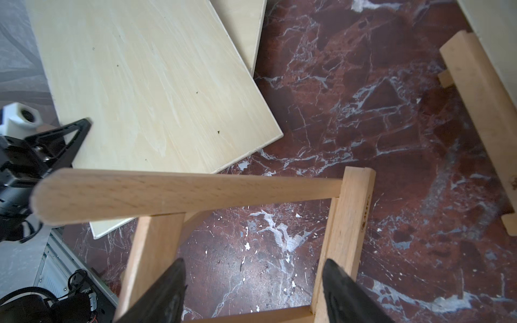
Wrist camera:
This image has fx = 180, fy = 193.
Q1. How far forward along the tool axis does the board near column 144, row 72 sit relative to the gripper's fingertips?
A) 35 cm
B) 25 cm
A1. B

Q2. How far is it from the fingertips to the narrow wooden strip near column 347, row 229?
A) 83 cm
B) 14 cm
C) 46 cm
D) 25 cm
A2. B

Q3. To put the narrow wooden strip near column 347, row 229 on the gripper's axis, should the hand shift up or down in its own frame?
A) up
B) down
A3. B

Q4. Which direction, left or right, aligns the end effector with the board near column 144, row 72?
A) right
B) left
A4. B

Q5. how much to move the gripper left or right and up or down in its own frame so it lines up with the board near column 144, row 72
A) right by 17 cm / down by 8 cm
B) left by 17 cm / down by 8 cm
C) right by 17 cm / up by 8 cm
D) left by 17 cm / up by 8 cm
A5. D

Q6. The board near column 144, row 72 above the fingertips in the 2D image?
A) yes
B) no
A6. A

